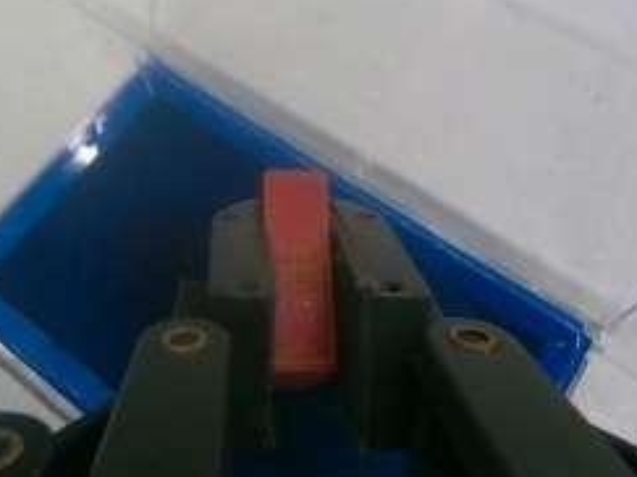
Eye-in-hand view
pixel (268, 108) camera depth:
17.0 cm
distance pixel (410, 90) to pixel (460, 108):
1.6 cm
depth reading for pixel (609, 200):
16.9 cm
pixel (318, 465) camera distance:
12.3 cm
distance to pixel (331, 9) minus distance to pixel (145, 373):
12.2 cm
